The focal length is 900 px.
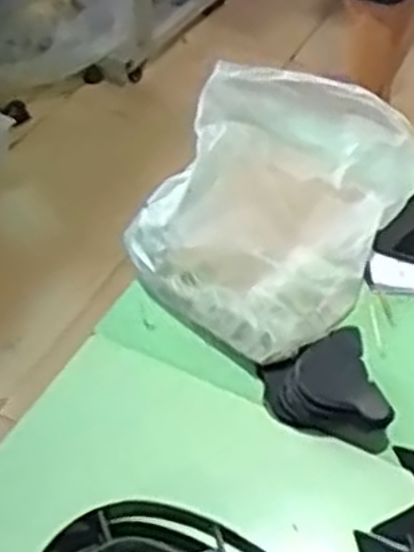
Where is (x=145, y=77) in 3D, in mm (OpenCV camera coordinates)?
(-173, -563, 2527)

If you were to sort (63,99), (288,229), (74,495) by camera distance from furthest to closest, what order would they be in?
(63,99) → (288,229) → (74,495)

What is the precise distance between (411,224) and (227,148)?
296 millimetres

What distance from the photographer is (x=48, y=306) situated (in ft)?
6.544

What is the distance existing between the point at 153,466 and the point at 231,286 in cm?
24.1

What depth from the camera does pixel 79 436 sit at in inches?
39.14

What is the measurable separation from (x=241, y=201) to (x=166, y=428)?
1.024 ft

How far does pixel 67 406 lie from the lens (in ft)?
3.332

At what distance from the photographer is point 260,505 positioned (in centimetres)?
93.8

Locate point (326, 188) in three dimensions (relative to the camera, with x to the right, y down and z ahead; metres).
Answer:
(0.159, -0.117, 1.184)

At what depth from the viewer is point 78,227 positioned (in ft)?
6.932

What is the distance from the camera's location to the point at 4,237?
6.720 ft

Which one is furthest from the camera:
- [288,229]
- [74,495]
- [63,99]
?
[63,99]

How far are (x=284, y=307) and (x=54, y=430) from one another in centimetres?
29.4

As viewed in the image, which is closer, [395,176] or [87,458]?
[87,458]

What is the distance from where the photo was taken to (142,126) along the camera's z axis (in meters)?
2.385

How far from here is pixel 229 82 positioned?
47.77 inches

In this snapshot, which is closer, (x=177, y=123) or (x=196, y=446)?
(x=196, y=446)

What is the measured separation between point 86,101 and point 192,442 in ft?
5.167

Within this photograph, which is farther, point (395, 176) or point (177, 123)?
point (177, 123)

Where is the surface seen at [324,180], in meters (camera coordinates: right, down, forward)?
(0.157, -0.127, 1.182)

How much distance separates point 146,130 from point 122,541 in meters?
1.663

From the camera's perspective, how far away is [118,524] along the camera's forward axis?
2.846 ft
